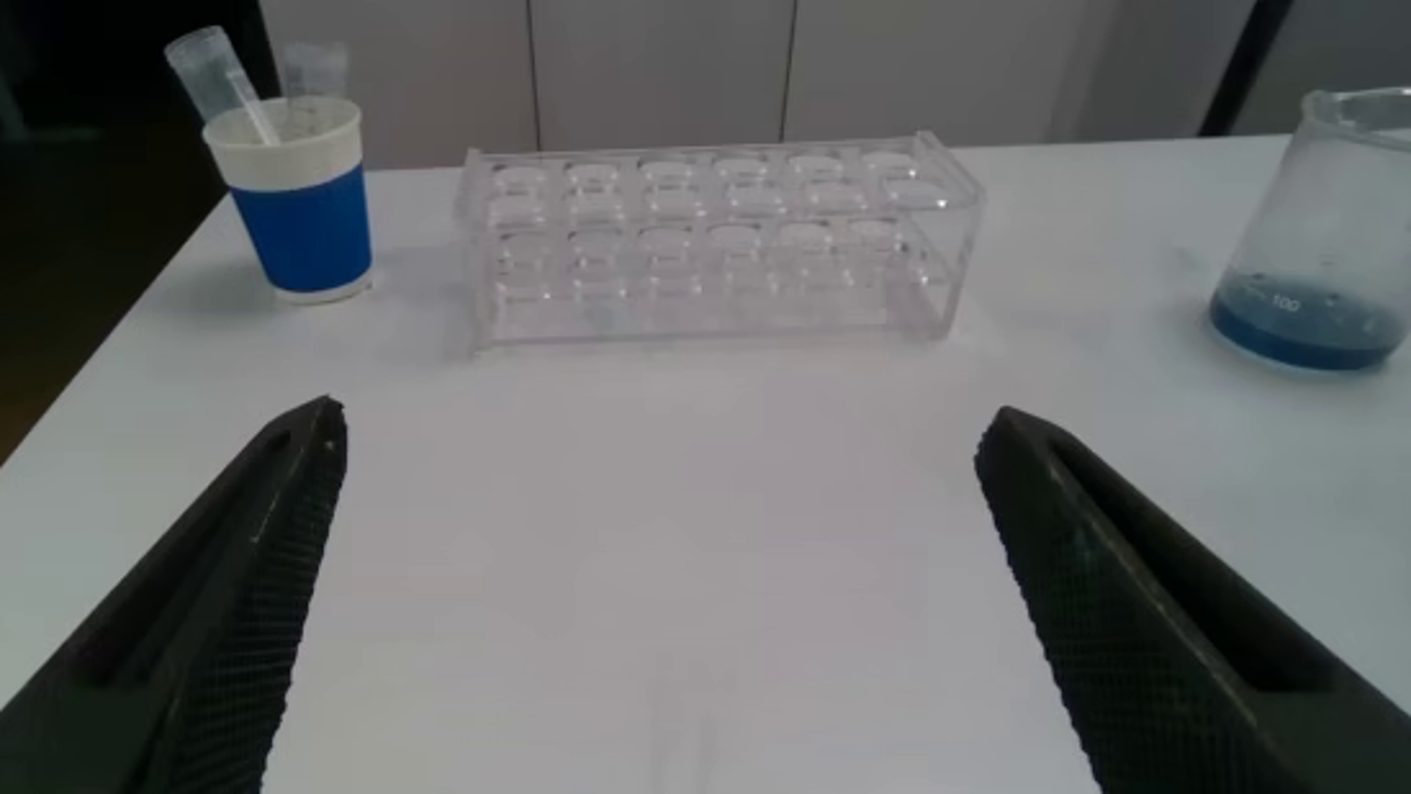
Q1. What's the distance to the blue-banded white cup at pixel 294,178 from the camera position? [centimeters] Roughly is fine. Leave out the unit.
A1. 41

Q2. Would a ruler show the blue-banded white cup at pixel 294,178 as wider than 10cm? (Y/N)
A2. N

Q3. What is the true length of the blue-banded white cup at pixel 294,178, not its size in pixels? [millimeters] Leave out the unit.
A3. 107

